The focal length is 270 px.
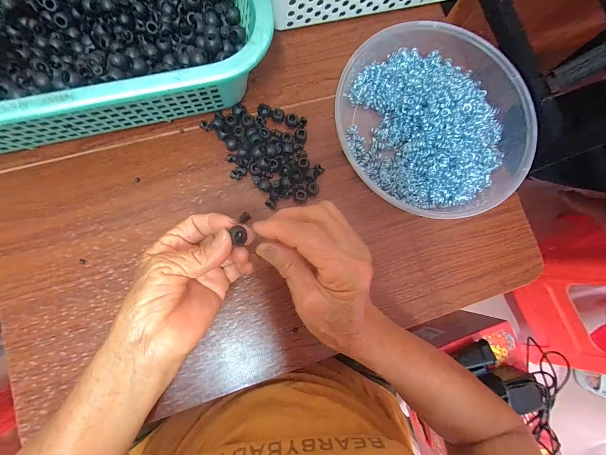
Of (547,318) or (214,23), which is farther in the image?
(547,318)

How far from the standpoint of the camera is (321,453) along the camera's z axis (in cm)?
21.8

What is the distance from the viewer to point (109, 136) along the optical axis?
0.972 feet

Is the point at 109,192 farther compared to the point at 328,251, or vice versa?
the point at 109,192

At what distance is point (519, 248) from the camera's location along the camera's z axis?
1.073ft

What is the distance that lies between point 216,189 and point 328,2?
24.9cm

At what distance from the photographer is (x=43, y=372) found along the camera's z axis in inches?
10.22

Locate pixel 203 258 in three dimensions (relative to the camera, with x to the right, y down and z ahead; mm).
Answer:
(-74, 23, 202)

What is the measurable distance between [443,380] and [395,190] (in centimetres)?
19.1

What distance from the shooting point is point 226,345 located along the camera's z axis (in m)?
0.28

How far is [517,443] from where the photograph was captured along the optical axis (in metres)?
0.26

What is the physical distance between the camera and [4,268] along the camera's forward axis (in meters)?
0.27

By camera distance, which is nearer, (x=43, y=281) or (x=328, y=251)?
(x=328, y=251)

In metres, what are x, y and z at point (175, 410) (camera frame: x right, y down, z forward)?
(-0.123, 0.177, 0.264)

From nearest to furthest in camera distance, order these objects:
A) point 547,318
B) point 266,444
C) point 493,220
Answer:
point 266,444, point 493,220, point 547,318

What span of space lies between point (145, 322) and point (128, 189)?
6.91 inches

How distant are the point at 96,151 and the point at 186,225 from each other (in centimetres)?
16.5

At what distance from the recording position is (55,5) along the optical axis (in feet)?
0.90

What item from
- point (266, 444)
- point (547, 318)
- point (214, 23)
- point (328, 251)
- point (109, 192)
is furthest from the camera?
point (547, 318)

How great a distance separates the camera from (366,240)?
1.024ft

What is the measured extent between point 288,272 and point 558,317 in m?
0.90

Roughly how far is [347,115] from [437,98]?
0.324ft

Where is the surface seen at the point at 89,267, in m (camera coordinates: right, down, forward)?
(-0.220, 0.042, 0.279)
